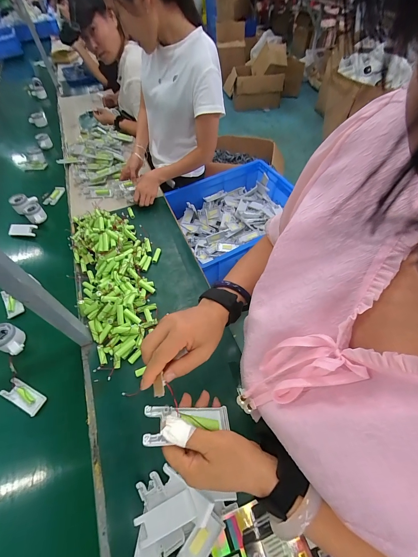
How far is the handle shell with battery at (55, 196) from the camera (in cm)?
98.6
